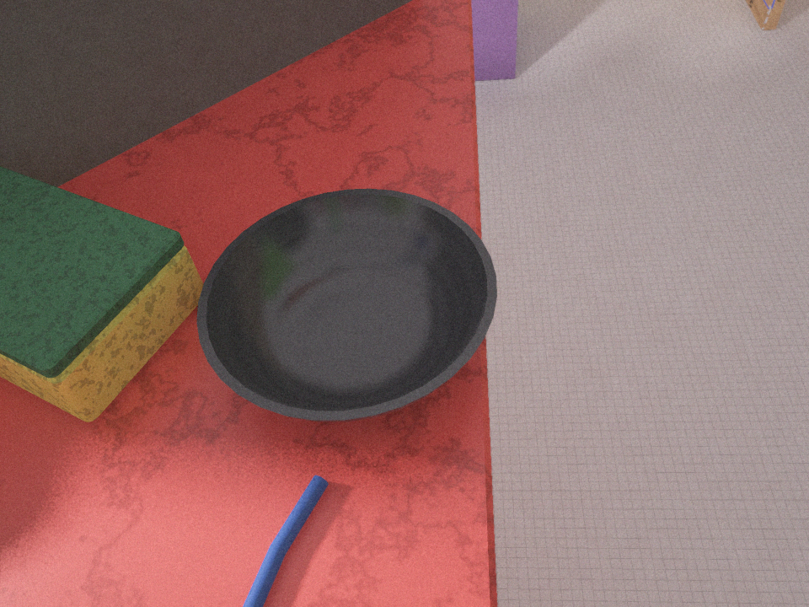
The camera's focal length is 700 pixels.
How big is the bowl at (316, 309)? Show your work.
Actual size ~ 9.3 cm
Edges: (197, 328), (495, 282)
Size in pixels = sqrt((495 - 197)**2 + (328 - 282)**2) = 302 px
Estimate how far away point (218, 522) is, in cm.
20.3
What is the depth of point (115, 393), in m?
0.231
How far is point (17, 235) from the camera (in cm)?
24.1
